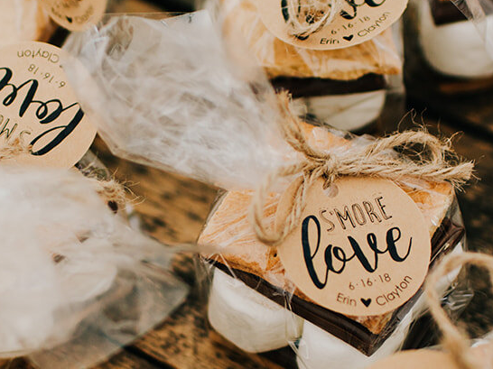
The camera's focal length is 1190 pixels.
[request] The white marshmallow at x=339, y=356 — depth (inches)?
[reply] 12.3 inches
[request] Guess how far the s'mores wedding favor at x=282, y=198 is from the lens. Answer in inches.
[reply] 12.2 inches
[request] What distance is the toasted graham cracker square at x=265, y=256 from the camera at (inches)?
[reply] 12.1 inches
